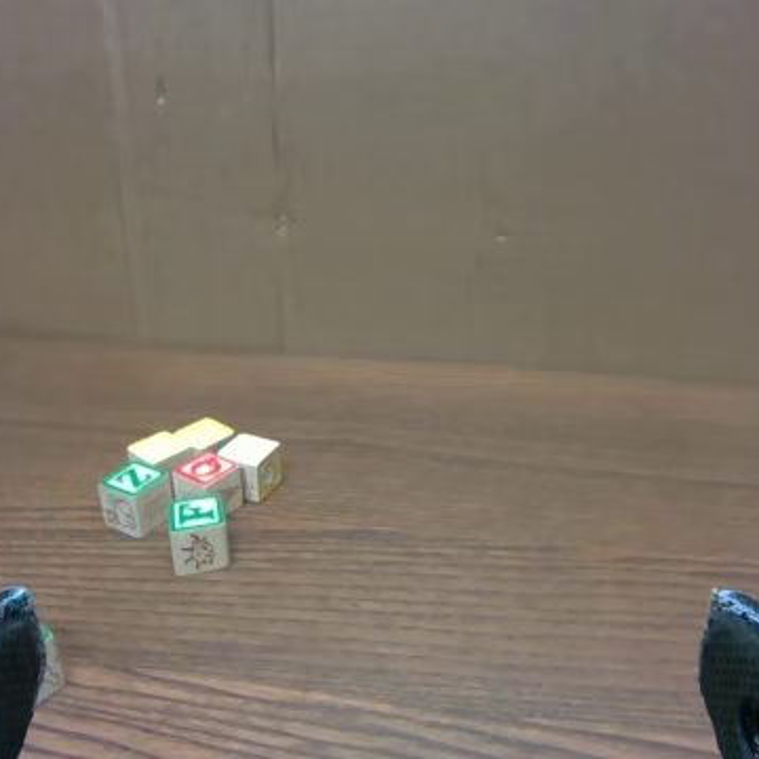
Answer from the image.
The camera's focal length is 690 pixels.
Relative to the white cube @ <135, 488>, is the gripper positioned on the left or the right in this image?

right

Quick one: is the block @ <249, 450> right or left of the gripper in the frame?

left

